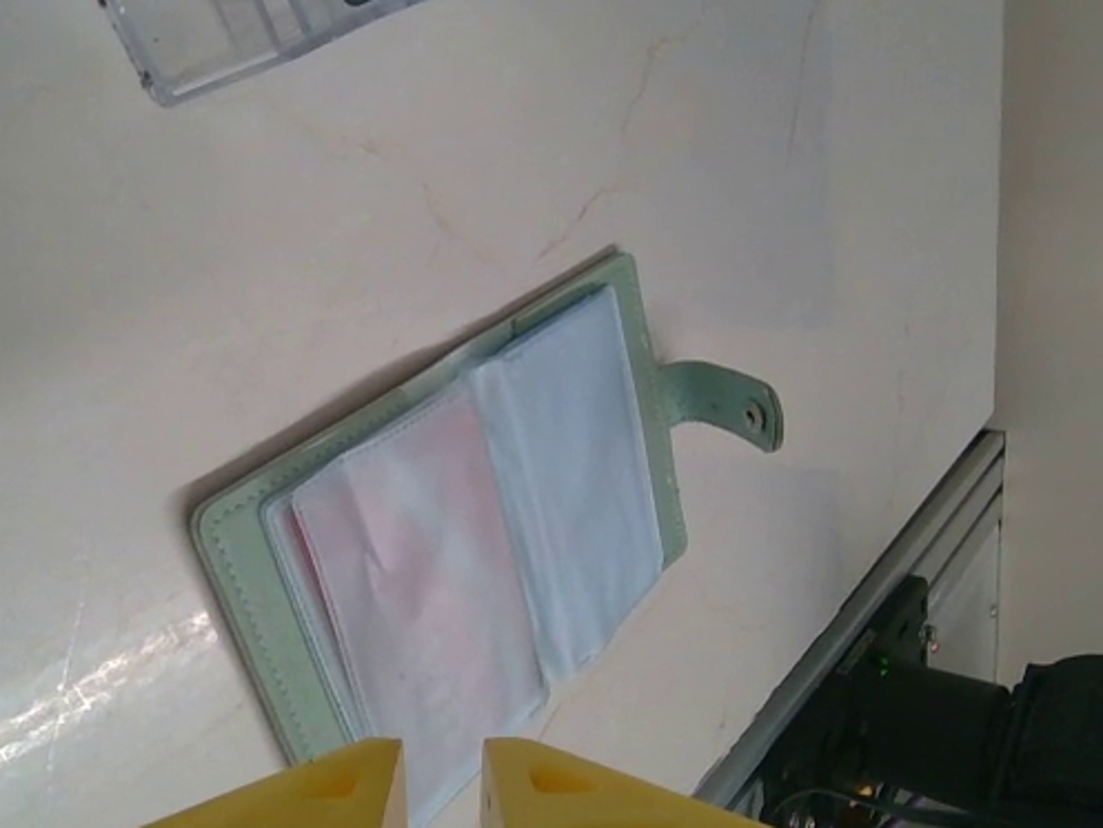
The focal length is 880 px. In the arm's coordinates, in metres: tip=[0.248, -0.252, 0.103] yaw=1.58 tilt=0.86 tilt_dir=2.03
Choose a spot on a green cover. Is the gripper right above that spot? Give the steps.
Green cover: at (682, 391)
Going straight down, the gripper lands at: (83, 618)
Offset right in the picture ≈ 0.193 m
Offset up in the picture ≈ 0.033 m
Picture right, in the arm's axes = (cos(yaw), sin(yaw)) = (cos(1.58), sin(1.58)) = (-0.009, 1.000)
Picture up, in the arm's axes = (-sin(yaw), cos(yaw)) = (-1.000, -0.009)
Move = offset right × picture right + offset up × picture up = 0.193 × (-0.009, 1.000) + 0.033 × (-1.000, -0.009) = (-0.035, 0.193) m
Target = tip + move = (0.248, -0.252) + (-0.035, 0.193) = (0.213, -0.059) m
Length of the move = √((-0.035)² + 0.193²) = 0.196 m
Lined up (within 0.02 m)? 0.196 ≥ 0.02, so no
